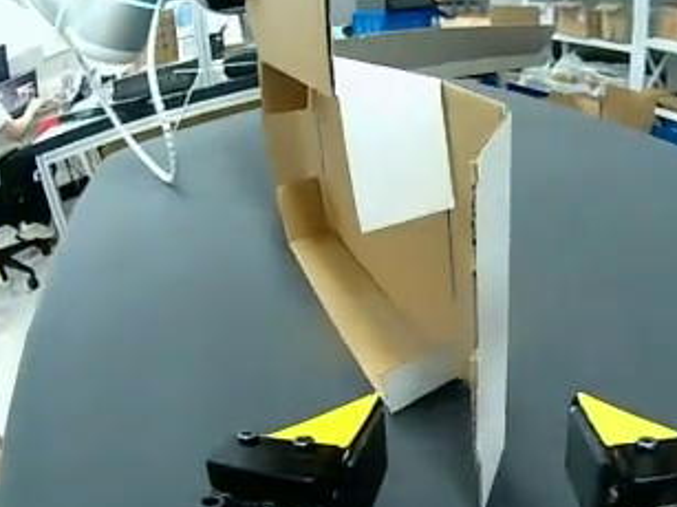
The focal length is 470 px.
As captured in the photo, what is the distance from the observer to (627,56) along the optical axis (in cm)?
260.7

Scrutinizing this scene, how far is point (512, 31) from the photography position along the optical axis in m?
2.01

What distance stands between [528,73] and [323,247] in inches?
130.31

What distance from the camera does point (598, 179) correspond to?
38.5 cm

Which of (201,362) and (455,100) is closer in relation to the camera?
(455,100)

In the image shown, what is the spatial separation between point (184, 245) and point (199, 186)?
0.464 ft

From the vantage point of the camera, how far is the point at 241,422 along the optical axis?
0.22 m

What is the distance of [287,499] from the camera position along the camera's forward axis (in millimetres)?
80

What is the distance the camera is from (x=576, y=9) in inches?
101.90

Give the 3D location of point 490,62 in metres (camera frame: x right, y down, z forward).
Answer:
(0.745, -0.999, 2.176)

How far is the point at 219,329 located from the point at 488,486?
0.610 feet

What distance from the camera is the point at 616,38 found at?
2413 millimetres

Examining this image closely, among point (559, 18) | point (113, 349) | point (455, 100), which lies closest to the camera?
point (455, 100)

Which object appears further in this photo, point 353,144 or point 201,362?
point 201,362

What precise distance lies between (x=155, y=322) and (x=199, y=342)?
0.05 meters

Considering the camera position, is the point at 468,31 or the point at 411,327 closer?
the point at 411,327

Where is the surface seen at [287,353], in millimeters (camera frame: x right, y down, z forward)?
(-30, 55, 254)

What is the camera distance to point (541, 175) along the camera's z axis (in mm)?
409

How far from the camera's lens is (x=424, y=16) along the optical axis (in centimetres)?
214.6

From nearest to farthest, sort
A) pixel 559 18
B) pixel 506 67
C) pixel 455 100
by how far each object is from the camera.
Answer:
pixel 455 100, pixel 506 67, pixel 559 18

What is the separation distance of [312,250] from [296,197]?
0.04 meters

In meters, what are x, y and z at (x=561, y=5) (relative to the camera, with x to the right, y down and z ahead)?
(1.486, -1.813, 2.715)

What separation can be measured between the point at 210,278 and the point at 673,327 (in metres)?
0.31
